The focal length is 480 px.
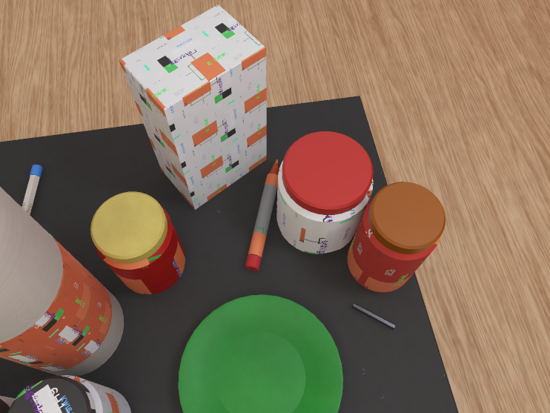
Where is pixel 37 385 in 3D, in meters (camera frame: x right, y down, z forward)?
(-0.166, 0.125, 0.336)

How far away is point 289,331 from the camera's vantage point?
0.454m

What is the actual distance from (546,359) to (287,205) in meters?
0.932

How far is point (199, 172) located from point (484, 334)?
0.890m

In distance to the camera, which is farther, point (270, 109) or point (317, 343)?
point (270, 109)

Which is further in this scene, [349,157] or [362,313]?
[362,313]

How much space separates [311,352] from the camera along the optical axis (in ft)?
1.458

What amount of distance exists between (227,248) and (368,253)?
15.5 centimetres

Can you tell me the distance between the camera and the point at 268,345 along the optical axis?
45.2 cm

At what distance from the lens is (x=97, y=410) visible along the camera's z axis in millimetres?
345

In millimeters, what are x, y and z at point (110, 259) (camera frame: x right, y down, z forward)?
(-138, 45, 402)

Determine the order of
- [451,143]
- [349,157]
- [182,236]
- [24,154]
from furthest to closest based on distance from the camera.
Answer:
[451,143] → [24,154] → [182,236] → [349,157]

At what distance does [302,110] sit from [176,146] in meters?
0.217

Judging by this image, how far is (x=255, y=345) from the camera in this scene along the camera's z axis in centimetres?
45.2

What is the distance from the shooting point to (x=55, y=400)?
0.332m

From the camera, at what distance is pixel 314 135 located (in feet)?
1.427

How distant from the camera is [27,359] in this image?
0.353 meters
